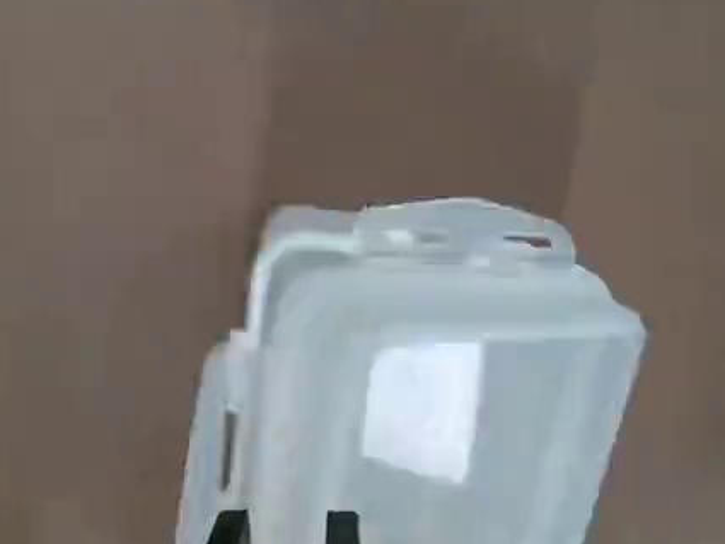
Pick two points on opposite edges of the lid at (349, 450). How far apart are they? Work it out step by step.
True size ~ 22.0 cm
Edges: (199, 405), (586, 523)
Apparent size = sqrt((586 - 199)**2 + (523 - 405)**2) = 405 px
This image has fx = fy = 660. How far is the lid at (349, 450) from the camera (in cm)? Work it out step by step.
Depth = focal length * true size / apparent size = 660 * 22.0 / 405 = 35.9 cm
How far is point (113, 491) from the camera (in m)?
0.397
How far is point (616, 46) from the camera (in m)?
0.348
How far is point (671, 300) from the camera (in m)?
0.403
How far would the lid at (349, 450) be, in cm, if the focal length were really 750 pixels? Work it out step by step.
Depth = focal length * true size / apparent size = 750 * 22.0 / 405 = 40.7 cm
